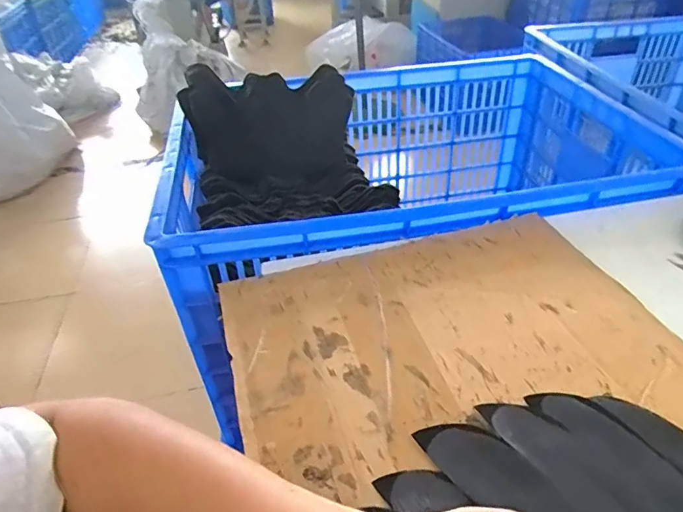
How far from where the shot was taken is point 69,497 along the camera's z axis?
0.881 feet

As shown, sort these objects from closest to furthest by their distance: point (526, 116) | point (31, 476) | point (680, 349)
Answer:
1. point (31, 476)
2. point (680, 349)
3. point (526, 116)

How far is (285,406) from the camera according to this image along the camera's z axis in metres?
0.367

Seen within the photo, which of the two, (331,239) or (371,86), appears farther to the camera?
(371,86)

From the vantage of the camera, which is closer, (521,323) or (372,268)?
(521,323)

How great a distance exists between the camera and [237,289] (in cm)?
47.1

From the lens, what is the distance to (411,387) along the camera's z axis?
0.375 meters

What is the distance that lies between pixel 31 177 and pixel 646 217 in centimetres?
227.1

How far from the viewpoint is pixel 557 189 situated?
1.841 feet

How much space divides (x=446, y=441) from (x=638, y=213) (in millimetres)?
386

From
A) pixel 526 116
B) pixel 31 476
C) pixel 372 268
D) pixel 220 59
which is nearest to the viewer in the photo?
pixel 31 476

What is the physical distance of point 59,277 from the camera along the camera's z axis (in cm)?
169.9

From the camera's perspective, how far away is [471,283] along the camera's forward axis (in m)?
0.463

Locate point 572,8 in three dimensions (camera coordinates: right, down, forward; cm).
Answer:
(113.0, -121.1, 236.3)

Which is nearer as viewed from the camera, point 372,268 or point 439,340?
point 439,340

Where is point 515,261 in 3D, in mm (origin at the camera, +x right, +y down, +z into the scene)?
(174, 6, 485)

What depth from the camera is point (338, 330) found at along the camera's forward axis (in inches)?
16.89

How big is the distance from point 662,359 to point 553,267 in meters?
0.128

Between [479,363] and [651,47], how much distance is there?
3.770 feet

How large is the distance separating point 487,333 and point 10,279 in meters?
1.815

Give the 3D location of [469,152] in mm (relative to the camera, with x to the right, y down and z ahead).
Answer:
(271, -219, 1024)

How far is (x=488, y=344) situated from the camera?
1.318ft

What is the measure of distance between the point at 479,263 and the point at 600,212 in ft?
0.619
